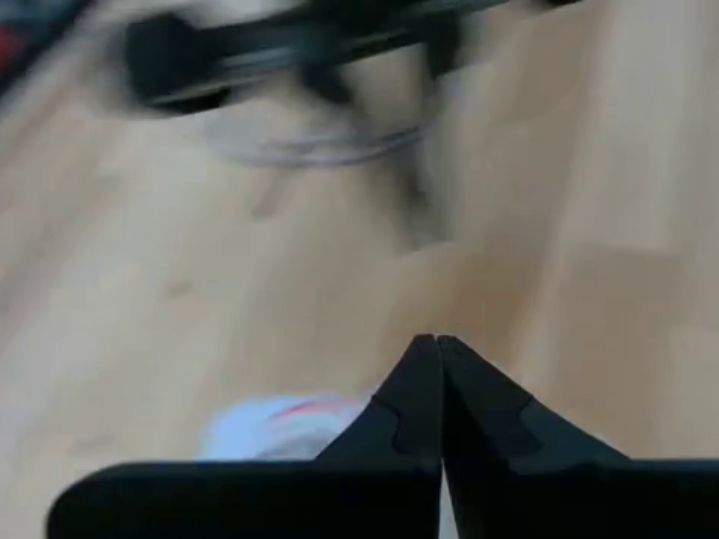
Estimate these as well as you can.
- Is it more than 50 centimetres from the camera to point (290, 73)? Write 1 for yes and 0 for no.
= 0
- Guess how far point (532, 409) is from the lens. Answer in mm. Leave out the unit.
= 68
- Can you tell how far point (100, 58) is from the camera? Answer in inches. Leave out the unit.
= 20.2
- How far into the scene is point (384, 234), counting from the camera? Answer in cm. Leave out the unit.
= 30.1
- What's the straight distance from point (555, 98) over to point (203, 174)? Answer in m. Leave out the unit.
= 0.258
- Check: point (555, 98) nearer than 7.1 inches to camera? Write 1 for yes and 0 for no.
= 0
